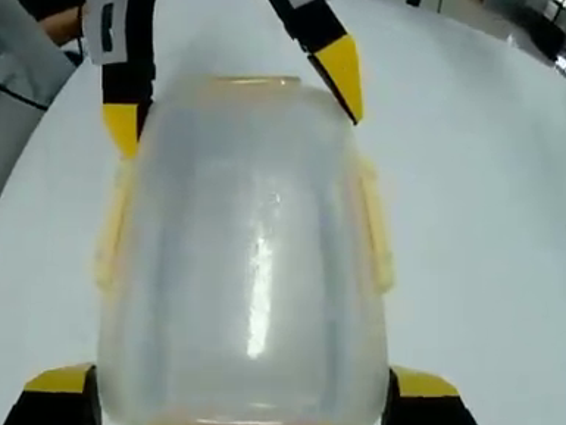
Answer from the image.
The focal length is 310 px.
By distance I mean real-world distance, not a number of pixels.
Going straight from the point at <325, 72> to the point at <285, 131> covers 3.7 centimetres.
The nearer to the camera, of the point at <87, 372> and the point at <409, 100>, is the point at <87, 372>.
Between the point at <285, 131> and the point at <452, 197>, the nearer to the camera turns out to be the point at <285, 131>.
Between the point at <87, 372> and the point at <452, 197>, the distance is 26.1 centimetres.
